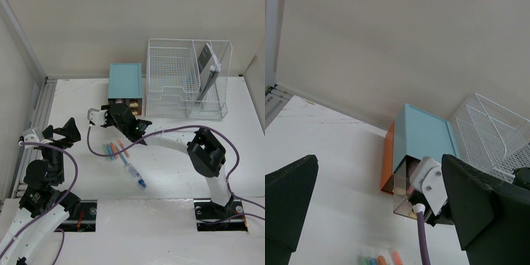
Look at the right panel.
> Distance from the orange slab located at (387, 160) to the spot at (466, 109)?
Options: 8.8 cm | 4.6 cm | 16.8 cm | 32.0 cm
32.0 cm
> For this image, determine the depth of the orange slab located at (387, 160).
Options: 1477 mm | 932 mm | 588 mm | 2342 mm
588 mm
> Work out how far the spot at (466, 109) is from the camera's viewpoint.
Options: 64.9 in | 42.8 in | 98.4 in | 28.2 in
28.2 in
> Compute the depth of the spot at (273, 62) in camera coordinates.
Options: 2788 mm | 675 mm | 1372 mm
675 mm
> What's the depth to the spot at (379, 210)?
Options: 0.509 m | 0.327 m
0.509 m
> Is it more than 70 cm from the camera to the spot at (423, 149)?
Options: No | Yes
No
